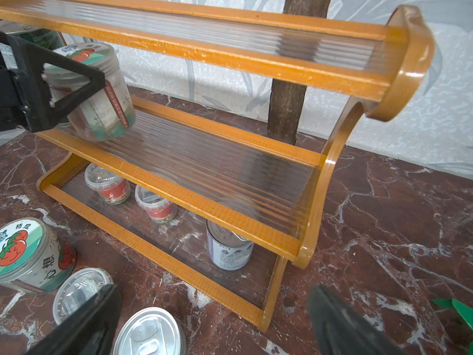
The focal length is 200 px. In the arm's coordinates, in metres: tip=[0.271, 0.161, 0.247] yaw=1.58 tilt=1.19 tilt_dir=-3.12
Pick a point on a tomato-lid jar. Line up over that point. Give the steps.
Tomato-lid jar: pixel (23, 259)
Spot straight below the gripper: (220, 342)
Gap right in the image ≈ -0.258 m
Gap up in the image ≈ 0.073 m
Image right, in the arm's axes = (cos(yaw), sin(yaw)) = (cos(1.58), sin(1.58)) = (-0.009, 1.000)
Image up, in the arm's axes = (-sin(yaw), cos(yaw)) = (-1.000, -0.009)
Move = gap right × image right + gap up × image up = -0.258 × (-0.009, 1.000) + 0.073 × (-1.000, -0.009) = (-0.071, -0.259) m
Goal = tip + move = (0.271, 0.161) + (-0.071, -0.259) = (0.200, -0.098) m
Length of the move = √((-0.071)² + (-0.259)²) = 0.269 m
Lined up to begin with (within 0.02 m)? 0.269 ≥ 0.02, so no
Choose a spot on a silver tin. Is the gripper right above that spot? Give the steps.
Silver tin: pixel (152, 333)
Spot straight below the gripper: (220, 342)
Gap right in the image ≈ -0.080 m
Gap up in the image ≈ 0.003 m
Image right, in the arm's axes = (cos(yaw), sin(yaw)) = (cos(1.58), sin(1.58)) = (-0.009, 1.000)
Image up, in the arm's axes = (-sin(yaw), cos(yaw)) = (-1.000, -0.009)
Move = gap right × image right + gap up × image up = -0.080 × (-0.009, 1.000) + 0.003 × (-1.000, -0.009) = (-0.002, -0.080) m
Goal = tip + move = (0.271, 0.161) + (-0.002, -0.080) = (0.269, 0.081) m
Length of the move = √((-0.002)² + (-0.080)²) = 0.080 m
Lined up (within 0.02 m)? 0.080 ≥ 0.02, so no
